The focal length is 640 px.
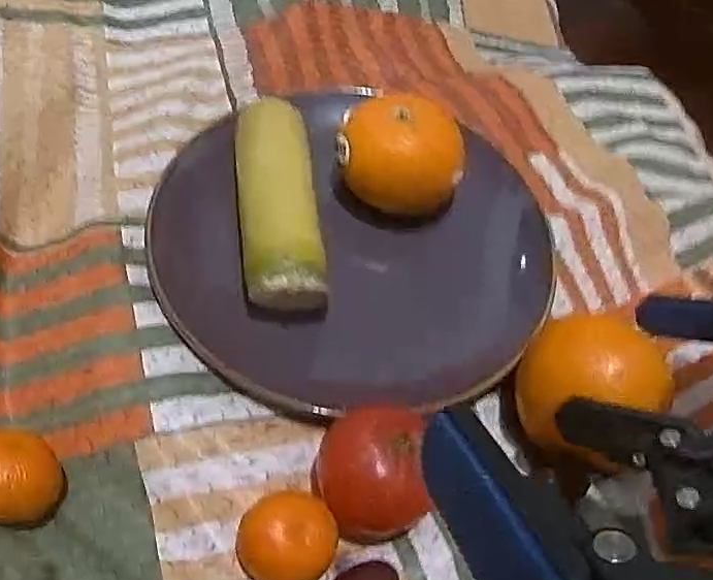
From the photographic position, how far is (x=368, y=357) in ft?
0.88

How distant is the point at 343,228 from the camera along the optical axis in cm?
30.6

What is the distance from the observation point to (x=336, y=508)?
0.20 meters

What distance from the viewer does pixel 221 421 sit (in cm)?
23.5

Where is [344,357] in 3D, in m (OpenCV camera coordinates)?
(-0.005, 0.028, 0.265)

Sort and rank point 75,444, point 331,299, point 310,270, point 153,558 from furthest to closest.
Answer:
point 331,299
point 310,270
point 75,444
point 153,558

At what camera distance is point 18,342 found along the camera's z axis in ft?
0.81

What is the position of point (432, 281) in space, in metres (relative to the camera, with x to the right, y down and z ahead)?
(0.036, -0.004, 0.297)

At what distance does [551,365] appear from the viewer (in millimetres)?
226

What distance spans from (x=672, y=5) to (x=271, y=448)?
85.71 inches

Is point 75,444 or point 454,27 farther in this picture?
point 454,27

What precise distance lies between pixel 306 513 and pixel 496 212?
0.597ft

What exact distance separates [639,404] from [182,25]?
37.3 centimetres

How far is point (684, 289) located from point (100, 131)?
1.157ft

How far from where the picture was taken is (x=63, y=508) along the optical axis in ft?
0.69

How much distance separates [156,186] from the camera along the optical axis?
0.29m

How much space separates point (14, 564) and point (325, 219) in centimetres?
20.7

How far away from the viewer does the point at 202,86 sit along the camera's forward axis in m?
0.37

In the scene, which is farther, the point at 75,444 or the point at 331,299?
the point at 331,299

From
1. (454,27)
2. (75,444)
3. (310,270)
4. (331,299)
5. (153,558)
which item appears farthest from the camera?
(454,27)

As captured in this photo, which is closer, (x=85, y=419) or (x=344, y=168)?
(x=85, y=419)

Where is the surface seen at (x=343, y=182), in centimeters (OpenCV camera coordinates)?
(-0.6, -5.4, 32.0)

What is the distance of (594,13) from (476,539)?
2161 mm
